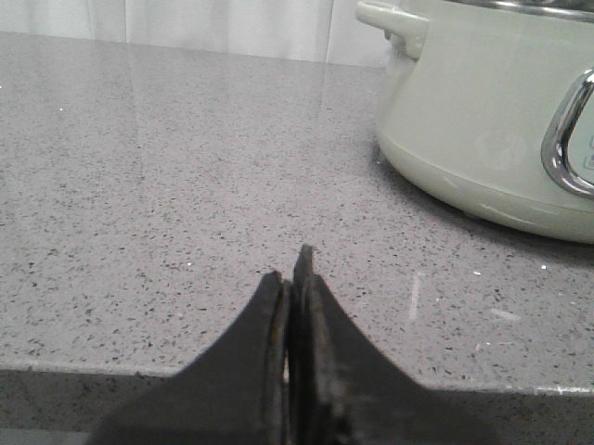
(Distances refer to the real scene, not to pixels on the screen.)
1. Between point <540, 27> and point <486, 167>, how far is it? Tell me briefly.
About 7.9 centimetres, straight-line.
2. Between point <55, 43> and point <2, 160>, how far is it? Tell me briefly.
About 44.4 centimetres, straight-line.
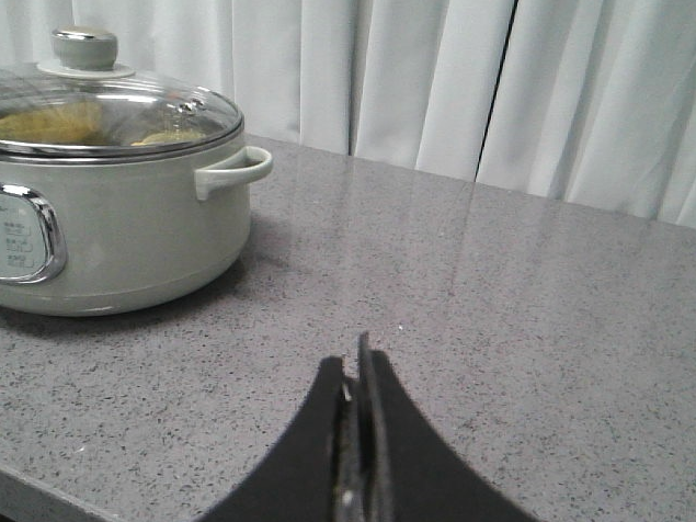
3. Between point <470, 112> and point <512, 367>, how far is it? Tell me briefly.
About 44.2 centimetres, straight-line.
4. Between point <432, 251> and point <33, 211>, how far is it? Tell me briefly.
About 37.9 centimetres, straight-line.
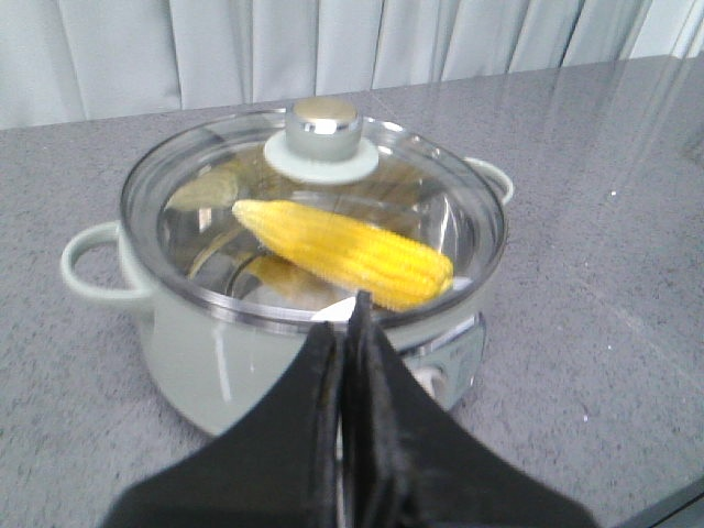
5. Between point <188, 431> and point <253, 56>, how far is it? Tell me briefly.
About 52.2 centimetres, straight-line.
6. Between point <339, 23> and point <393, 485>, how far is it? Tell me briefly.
About 75.7 centimetres, straight-line.
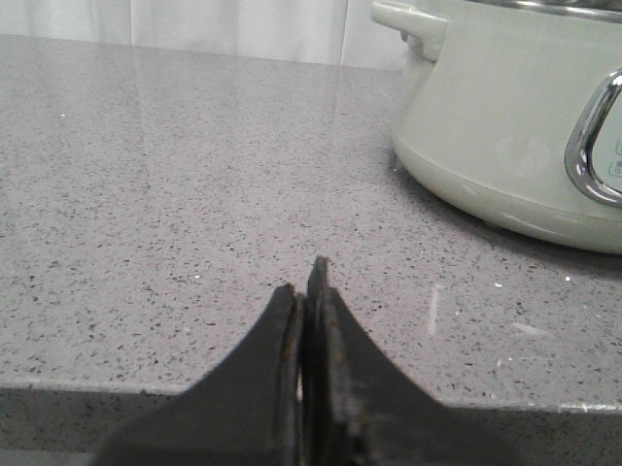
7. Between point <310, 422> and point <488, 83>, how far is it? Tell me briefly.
About 22.4 centimetres, straight-line.
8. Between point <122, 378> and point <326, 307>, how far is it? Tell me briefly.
About 11.2 centimetres, straight-line.
